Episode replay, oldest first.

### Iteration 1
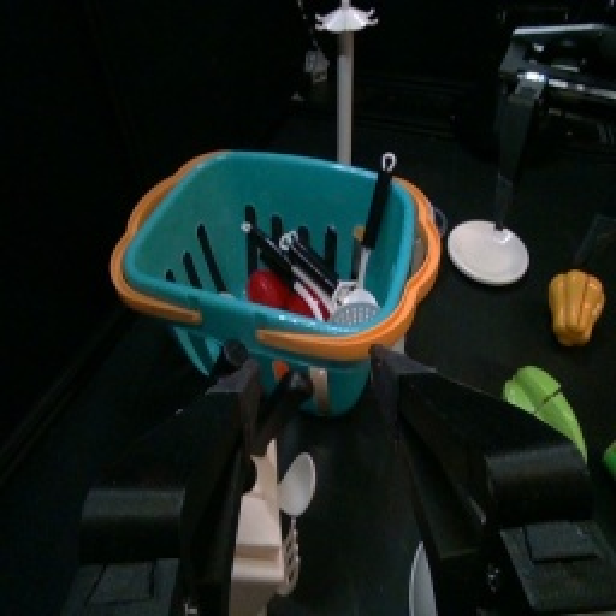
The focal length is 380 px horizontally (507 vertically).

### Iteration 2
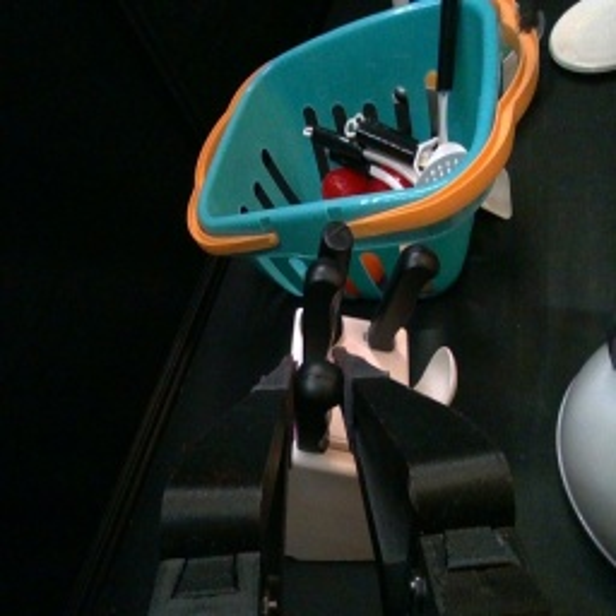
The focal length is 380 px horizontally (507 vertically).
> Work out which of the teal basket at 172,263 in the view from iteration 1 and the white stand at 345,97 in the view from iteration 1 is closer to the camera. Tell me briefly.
The nearer one is the teal basket.
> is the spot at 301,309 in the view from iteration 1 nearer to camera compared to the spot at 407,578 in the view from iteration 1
No
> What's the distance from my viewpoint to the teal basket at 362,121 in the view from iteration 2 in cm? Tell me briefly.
Somewhere near 33.9 centimeters.
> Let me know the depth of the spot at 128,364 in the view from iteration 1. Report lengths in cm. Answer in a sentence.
The spot at 128,364 in the view from iteration 1 sits about 39.0 centimeters away.
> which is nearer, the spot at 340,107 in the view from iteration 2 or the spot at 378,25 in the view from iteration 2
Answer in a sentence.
The spot at 378,25 in the view from iteration 2 is in front.
